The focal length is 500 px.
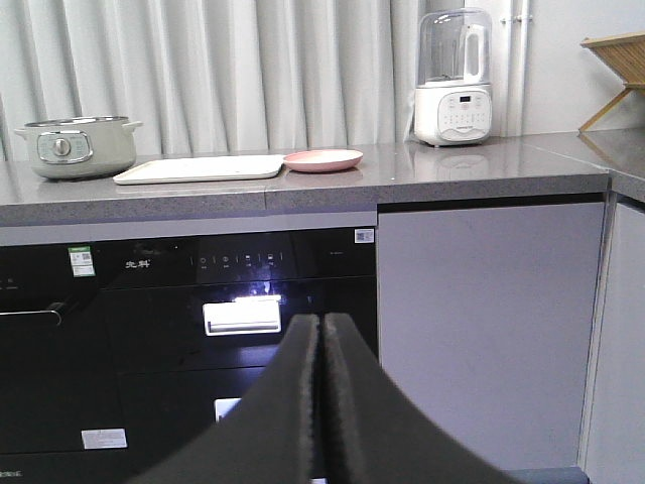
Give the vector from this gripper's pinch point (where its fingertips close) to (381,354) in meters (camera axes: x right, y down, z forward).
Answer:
(0.134, 0.251, 0.994)

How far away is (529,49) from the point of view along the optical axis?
148.0 cm

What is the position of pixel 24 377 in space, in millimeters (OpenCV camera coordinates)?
(-667, 336, 1133)

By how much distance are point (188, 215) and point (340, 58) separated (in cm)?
79.2

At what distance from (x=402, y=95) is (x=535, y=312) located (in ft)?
2.63

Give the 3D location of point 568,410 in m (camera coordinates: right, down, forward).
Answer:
(0.571, 0.421, 1.162)

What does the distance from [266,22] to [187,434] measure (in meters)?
1.17

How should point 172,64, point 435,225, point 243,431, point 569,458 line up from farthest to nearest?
1. point 172,64
2. point 569,458
3. point 435,225
4. point 243,431

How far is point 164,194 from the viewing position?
3.355 ft

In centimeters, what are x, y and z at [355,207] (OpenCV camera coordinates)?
(6.9, -4.3, 101.6)

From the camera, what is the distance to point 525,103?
1515 millimetres

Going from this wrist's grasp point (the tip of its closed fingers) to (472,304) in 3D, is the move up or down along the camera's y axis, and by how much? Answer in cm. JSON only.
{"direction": "down", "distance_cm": 13.3}

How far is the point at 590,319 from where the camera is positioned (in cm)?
108.8

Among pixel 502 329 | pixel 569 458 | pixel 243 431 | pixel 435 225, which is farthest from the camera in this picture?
pixel 569 458

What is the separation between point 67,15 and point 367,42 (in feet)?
2.97

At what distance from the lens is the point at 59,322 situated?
3.533 ft

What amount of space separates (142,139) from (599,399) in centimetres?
145.5

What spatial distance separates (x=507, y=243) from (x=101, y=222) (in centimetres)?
83.4

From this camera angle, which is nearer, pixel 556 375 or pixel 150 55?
pixel 556 375

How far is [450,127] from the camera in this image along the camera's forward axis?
1365 millimetres

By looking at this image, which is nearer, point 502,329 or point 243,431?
point 243,431

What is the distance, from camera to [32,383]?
3.734ft

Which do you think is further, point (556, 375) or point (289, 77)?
point (289, 77)

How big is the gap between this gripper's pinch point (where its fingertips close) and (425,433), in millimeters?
50

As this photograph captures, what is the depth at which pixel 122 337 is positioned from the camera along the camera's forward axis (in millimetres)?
1111

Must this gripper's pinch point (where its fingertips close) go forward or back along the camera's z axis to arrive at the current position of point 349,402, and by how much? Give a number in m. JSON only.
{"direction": "back", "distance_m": 0.039}

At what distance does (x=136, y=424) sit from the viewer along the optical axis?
46.44 inches
